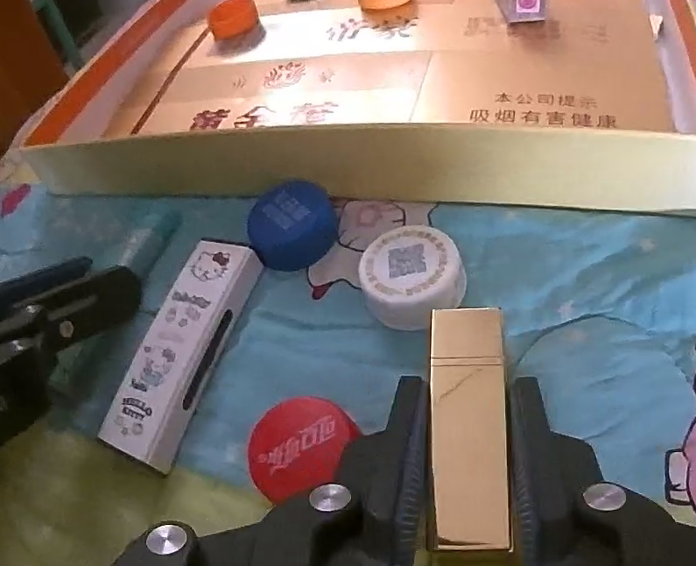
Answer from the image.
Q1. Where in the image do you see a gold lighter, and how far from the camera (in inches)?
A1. <470, 425>, 4.4 inches

